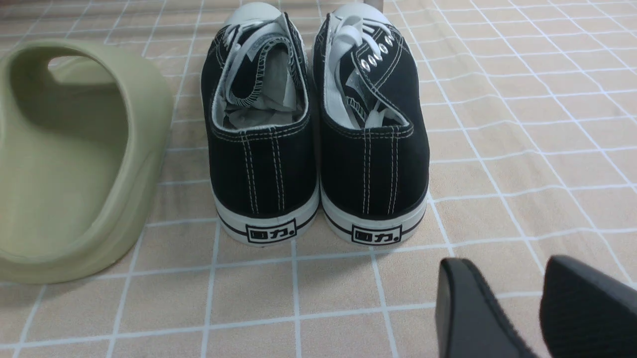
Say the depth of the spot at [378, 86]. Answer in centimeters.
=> 24.8 cm
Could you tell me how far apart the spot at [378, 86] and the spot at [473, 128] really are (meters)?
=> 0.149 m
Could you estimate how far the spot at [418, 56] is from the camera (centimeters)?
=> 45.7 cm
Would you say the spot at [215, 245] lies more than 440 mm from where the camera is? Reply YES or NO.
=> NO
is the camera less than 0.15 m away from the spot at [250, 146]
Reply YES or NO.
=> NO
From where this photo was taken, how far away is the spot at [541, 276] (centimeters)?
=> 26.0 cm
